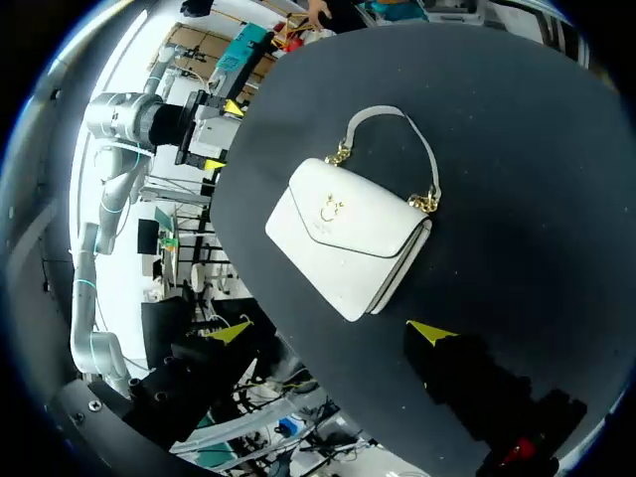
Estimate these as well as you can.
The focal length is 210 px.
(1) Depth of the spot at column 266, row 299 from the viewer, in metres?
Solution: 0.41 meters.
(2) What is the range offset of the spot at column 154, row 249 behind the handbag at column 348, row 234, in metres?
Solution: 2.08 meters.
(3) does the spot at column 187, row 273 exceed 1.7 meters in distance from the camera
True or false?
Solution: True.
(4) So how far is the spot at column 154, row 249 from the handbag at column 348, row 234, in metres?
Solution: 3.32 meters.
(5) Quick one: the spot at column 242, row 300 or the spot at column 231, row 125, which is farther out from the camera?
Solution: The spot at column 231, row 125.
